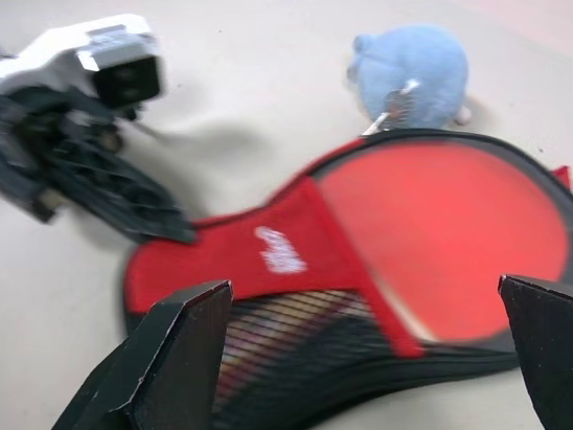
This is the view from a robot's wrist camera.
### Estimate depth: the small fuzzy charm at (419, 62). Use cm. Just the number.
26.4

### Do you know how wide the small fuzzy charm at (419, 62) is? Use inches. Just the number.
3.1

